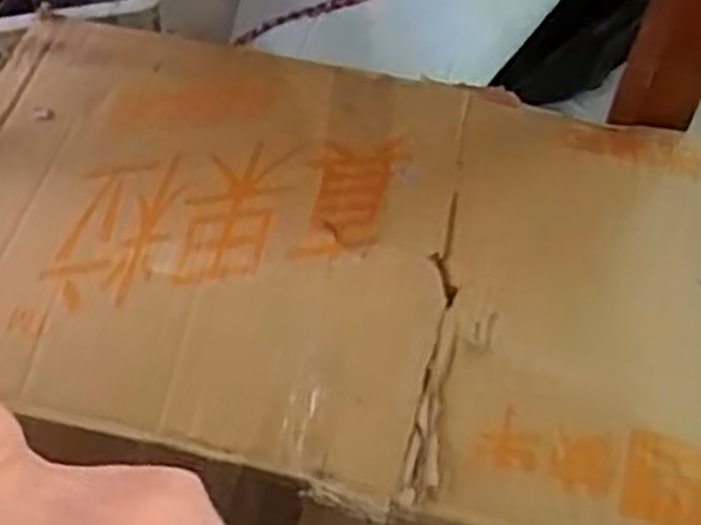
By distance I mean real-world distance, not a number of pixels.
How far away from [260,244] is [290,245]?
19 mm

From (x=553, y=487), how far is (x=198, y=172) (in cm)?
28.6

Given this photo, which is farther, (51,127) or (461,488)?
(51,127)

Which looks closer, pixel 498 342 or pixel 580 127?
pixel 498 342

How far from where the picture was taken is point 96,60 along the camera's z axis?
0.705 metres

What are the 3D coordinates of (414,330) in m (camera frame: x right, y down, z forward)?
(0.037, 0.039, 0.579)

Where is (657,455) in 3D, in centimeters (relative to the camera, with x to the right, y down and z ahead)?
(16.6, 10.3, 55.3)

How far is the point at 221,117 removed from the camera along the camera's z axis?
2.158ft

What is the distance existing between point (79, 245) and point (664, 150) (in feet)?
1.305

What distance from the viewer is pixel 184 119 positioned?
657 mm

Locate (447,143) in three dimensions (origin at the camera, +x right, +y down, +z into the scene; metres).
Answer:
(0.067, -0.083, 0.665)

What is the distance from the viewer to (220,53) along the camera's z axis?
70.7 centimetres

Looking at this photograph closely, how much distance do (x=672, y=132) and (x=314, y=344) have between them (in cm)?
30.8

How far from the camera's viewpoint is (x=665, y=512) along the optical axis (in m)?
0.547

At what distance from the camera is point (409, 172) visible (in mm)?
650

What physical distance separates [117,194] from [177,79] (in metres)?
0.115

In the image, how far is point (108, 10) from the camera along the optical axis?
74.9cm

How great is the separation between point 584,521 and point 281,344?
0.192 meters

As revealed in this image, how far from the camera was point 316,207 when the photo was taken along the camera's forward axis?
621 millimetres

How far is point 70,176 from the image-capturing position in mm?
637

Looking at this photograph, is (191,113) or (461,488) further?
(191,113)
